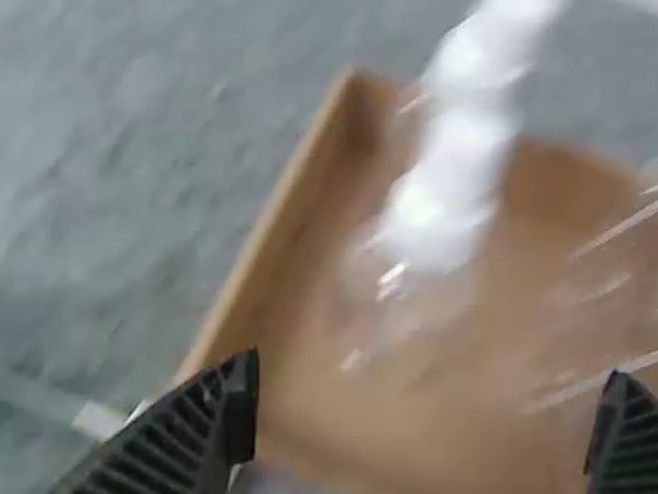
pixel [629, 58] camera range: 35cm
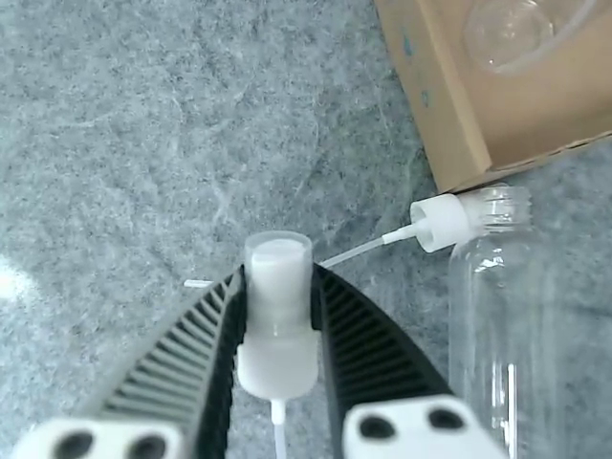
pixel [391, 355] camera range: 9cm
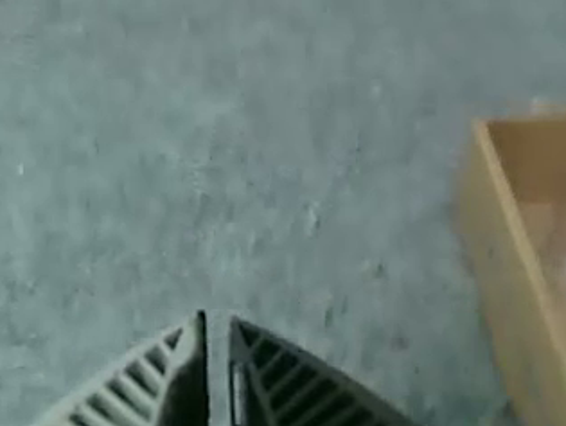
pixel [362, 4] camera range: 41cm
